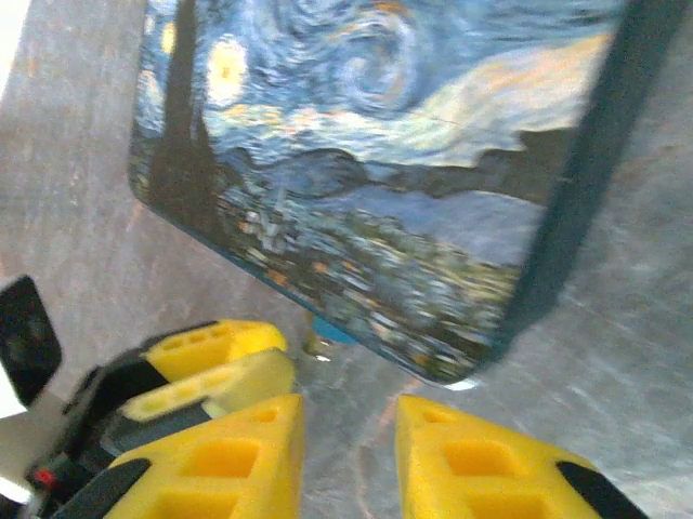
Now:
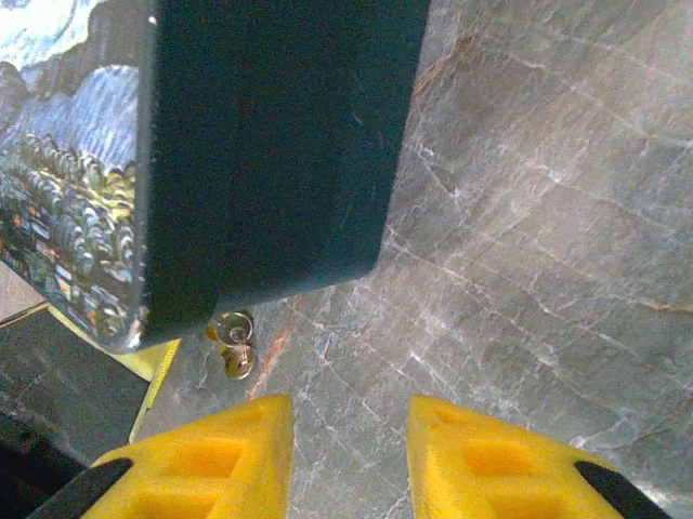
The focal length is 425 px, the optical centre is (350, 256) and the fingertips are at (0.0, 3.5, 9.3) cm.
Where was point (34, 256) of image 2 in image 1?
[338, 299]
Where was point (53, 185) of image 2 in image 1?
[387, 254]
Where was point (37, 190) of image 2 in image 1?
[359, 252]
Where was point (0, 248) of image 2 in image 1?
[284, 282]
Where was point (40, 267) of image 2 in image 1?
[345, 308]
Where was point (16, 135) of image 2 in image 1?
[340, 206]
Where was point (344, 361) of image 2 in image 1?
[502, 385]
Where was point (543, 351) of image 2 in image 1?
out of view
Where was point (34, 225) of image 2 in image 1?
[346, 276]
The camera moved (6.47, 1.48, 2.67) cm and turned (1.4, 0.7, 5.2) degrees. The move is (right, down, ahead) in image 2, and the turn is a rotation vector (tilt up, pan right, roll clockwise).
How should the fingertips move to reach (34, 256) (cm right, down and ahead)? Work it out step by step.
In image 1: (338, 299)
Lens distortion: small
With the camera's turn undone = (338, 299) rotated by (-1.4, -0.7, -5.2) degrees = (337, 311)
Shift in x = 337 - 34 = 303 px
Pixels from centre = 337 - 350 = -13 px
Depth = (focal length * move right - pixels from centre * move ahead) / shift = (425 * 6.47 - (-13) * 2.67) / 303 = (2749.75 - (-34.71)) / 303 = 2784.46 / 303 = 9.2 cm
Right of the camera = (x - centre x) * depth / focal length = (34 - 350) * 9.2 / 425 = -6.8 cm
Down from the camera = (y - centre y) * depth / focal length = (256 - 256) * 9.2 / 425 = 0.0 cm
From the fingertips = (right, down, depth) - fingertips = (-6.8, 0.0, 9.2) - (0.0, 3.5, 9.3) = (-6.8, -3.5, -0.1) cm
Between the fingers? no
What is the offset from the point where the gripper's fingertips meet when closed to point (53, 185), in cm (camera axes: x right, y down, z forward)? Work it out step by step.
In image 1: (387, 254)
Lens distortion: small
With the camera's turn undone = (387, 254) rotated by (-1.4, -0.7, -5.2) degrees = (382, 261)
Shift in x = 382 - 53 = 329 px
Pixels from centre = 382 - 350 = 32 px
Depth = (focal length * move right - pixels from centre * move ahead) / shift = (425 * 6.47 - 32 * 2.67) / 329 = (2749.75 - 85.44) / 329 = 2664.31 / 329 = 8.1 cm
Right of the camera = (x - centre x) * depth / focal length = (53 - 350) * 8.1 / 425 = -5.7 cm
Down from the camera = (y - centre y) * depth / focal length = (185 - 256) * 8.1 / 425 = -1.4 cm
From the fingertips = (right, down, depth) - fingertips = (-5.7, -1.4, 8.1) - (0.0, 3.5, 9.3) = (-5.7, -4.9, -1.2) cm
Between the fingers? no
